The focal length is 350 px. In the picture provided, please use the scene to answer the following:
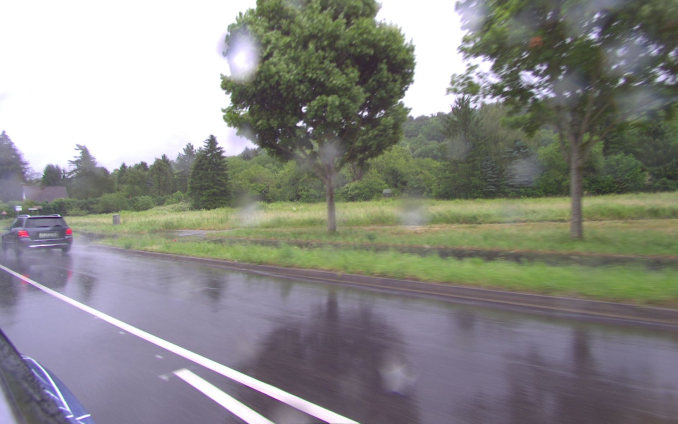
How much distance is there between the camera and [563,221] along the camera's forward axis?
64.8ft

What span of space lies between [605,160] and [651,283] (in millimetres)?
54966

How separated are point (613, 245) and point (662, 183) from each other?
5034 centimetres

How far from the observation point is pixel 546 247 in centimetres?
976

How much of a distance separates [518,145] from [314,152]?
1820 inches

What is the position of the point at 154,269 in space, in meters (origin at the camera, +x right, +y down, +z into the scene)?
(-6.70, 2.14, 13.16)

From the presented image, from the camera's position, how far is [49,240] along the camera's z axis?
43.9 ft

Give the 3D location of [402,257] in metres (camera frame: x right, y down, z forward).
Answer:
(1.72, 1.13, 8.79)

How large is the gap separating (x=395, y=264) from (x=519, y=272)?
2.46 metres

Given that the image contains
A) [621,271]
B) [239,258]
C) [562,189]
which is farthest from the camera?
[562,189]

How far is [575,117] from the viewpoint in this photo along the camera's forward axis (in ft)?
35.7

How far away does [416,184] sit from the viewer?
65234 millimetres

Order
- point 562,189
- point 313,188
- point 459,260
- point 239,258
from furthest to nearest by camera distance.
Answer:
point 313,188 → point 562,189 → point 239,258 → point 459,260

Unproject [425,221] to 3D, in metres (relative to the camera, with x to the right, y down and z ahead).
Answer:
(5.69, 0.65, 21.85)

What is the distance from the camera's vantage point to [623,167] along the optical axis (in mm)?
46868

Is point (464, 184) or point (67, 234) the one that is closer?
point (67, 234)

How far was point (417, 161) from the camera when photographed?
7453 cm

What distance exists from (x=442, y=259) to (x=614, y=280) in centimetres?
335

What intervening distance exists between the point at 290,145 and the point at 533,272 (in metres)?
12.6

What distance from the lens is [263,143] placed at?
1757cm

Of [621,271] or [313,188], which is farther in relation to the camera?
[313,188]

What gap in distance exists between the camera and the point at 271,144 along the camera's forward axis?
18.4 meters
